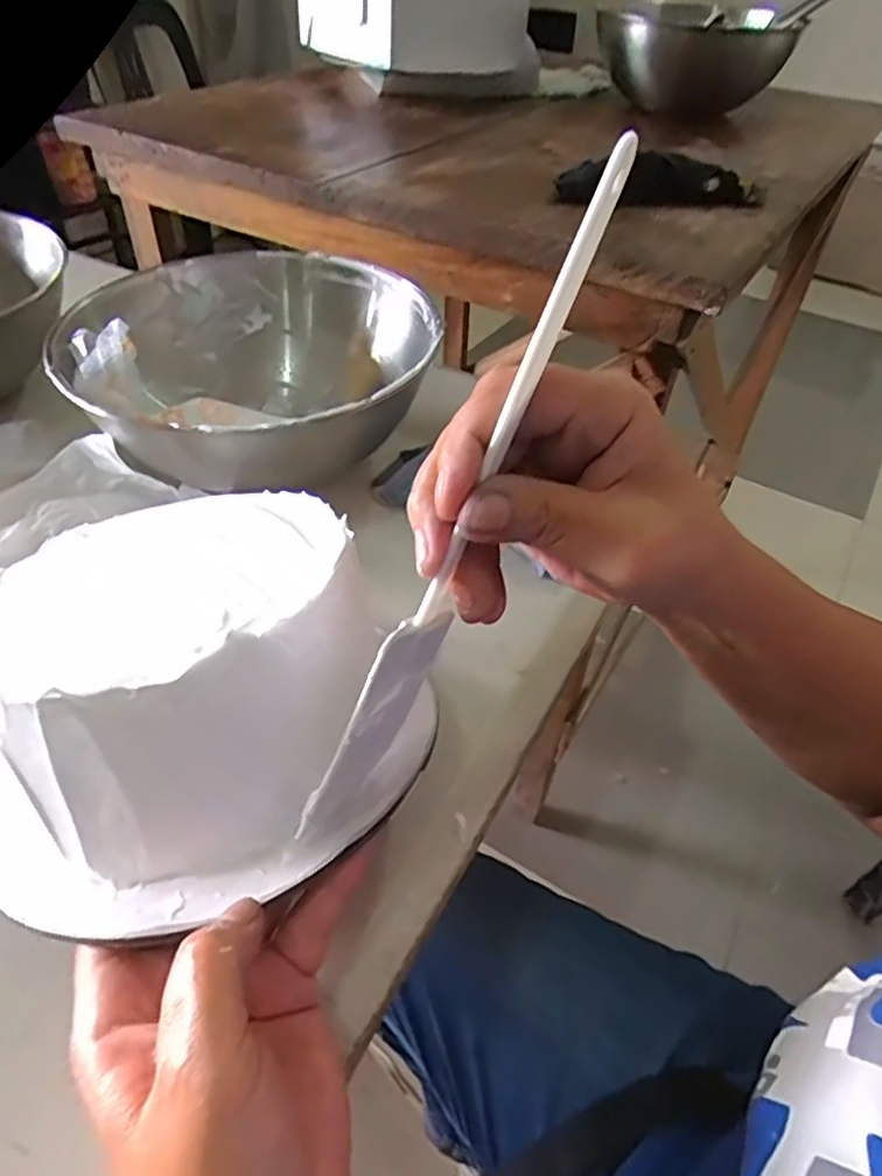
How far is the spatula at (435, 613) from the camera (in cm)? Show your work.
Endpoints: (639, 138), (308, 840)
Actual size ≈ 24.0 cm
Size in pixels = sqrt((639 - 308)^2 + (840 - 138)^2) = 776 px
Focal length ≈ 710 px
Depth = focal length * actual size / size in pixels = 710 * 24.0 / 776 = 22.0 cm
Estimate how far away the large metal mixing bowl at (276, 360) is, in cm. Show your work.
Endpoints: (42, 350), (437, 350)
Actual size ≈ 27.9 cm
Size in pixels = 437 - 42 = 395 px
Depth = focal length * actual size / size in pixels = 710 * 27.9 / 395 = 50.1 cm
